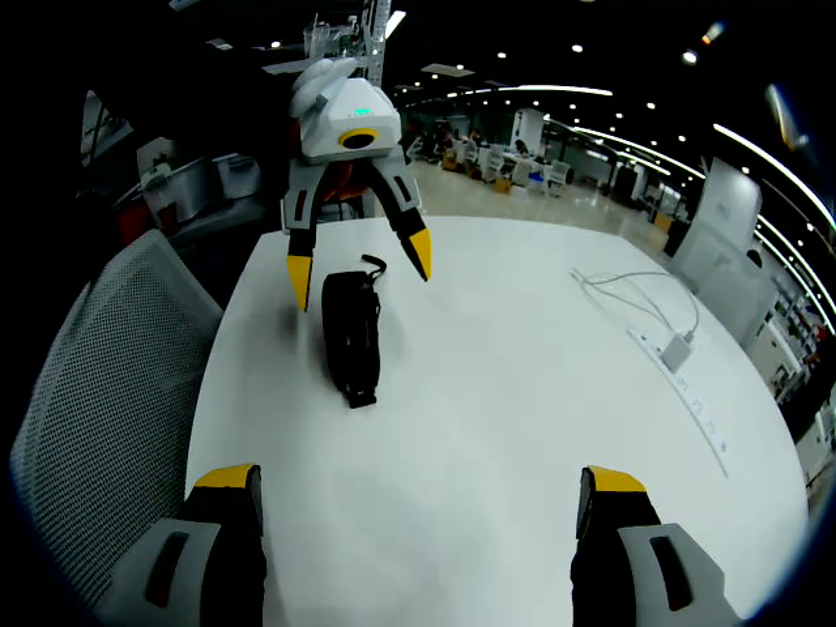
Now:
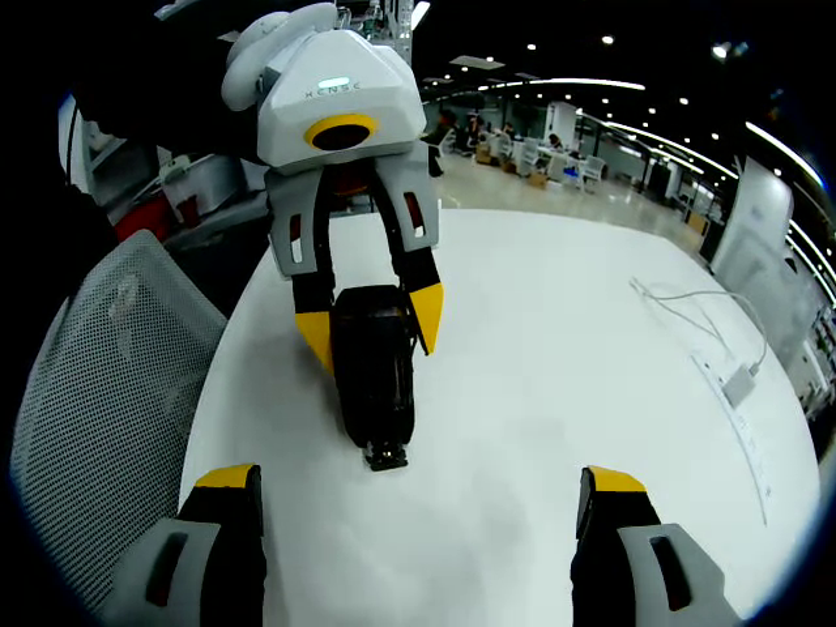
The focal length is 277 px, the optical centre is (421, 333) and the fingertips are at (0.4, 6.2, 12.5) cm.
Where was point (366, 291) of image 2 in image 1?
[345, 274]
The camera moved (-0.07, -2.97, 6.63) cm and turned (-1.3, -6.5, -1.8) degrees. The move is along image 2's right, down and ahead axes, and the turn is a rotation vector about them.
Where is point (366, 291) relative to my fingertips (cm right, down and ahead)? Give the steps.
Same point in image 1: (345, 274)
Lens distortion: too large to triangulate
Depth by eye: about 16.3 cm
Right of the camera = (x - centre x) * depth / focal length = (366 - 421) * 16.3 / 277 = -3.2 cm
Down from the camera = (y - centre y) * depth / focal length = (291 - 333) * 16.3 / 277 = -2.5 cm
Offset = (right, down, depth) - fingertips = (-3.2, -2.5, 16.3) - (0.4, 6.2, 12.5) = (-3.6, -8.7, 3.8) cm
Between the fingers? no
